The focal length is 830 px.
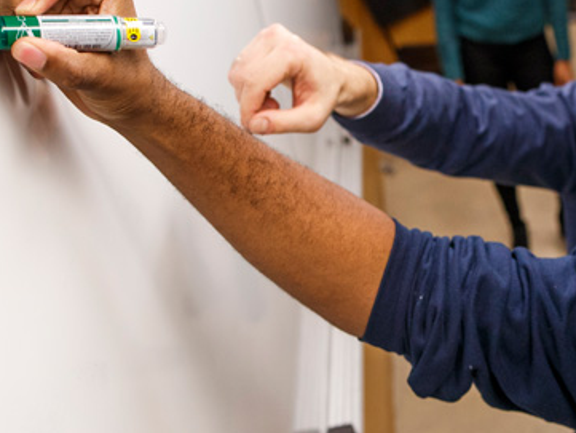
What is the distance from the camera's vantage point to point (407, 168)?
13.9ft

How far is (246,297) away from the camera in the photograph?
116 centimetres

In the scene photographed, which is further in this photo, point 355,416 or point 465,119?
point 355,416

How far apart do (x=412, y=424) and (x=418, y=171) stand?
5.31 ft

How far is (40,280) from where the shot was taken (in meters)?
0.63

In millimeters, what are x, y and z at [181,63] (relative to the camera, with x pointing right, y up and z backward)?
(-115, 176, -1004)

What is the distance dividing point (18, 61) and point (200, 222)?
0.39 metres

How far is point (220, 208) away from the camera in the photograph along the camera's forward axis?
0.79 meters

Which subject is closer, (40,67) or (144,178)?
(40,67)

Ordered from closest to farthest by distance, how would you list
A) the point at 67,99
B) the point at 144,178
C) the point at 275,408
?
the point at 67,99 → the point at 144,178 → the point at 275,408

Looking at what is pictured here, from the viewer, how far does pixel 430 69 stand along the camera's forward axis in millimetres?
4134

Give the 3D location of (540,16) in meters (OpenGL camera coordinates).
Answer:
(0.93, 0.75, -2.96)

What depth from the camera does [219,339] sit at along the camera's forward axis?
3.30 ft

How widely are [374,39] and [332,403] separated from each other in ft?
11.1

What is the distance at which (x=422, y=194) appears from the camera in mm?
3972

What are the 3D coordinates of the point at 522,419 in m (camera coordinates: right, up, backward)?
(0.79, -0.69, -2.72)

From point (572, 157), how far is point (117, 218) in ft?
2.73

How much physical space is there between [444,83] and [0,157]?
2.53ft

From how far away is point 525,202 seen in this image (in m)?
3.79

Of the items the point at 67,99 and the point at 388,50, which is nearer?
the point at 67,99

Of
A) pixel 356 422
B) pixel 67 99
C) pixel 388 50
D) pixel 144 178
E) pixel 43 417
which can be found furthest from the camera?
pixel 388 50

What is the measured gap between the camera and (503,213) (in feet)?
12.2

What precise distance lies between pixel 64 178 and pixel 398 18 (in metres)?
3.49
